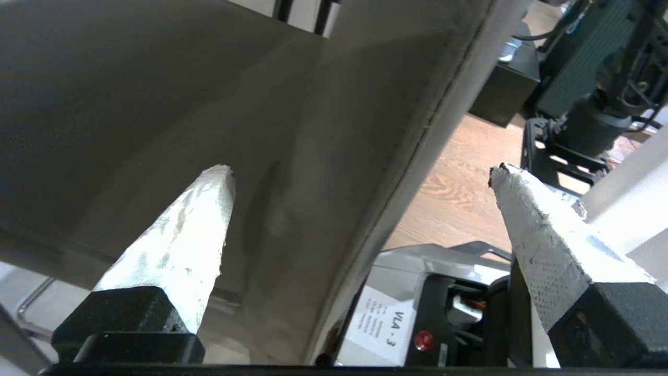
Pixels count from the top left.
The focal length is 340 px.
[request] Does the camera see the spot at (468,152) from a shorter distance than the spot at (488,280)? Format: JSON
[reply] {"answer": false}
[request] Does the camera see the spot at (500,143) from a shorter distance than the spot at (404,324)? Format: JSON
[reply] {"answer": false}
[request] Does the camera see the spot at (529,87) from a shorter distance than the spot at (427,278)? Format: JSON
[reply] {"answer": false}
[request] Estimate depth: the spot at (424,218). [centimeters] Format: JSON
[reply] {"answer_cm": 105.1}
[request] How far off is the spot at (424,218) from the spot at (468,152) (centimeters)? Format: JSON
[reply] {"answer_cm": 45.1}
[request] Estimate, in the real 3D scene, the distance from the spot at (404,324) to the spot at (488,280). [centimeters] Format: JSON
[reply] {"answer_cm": 20.2}
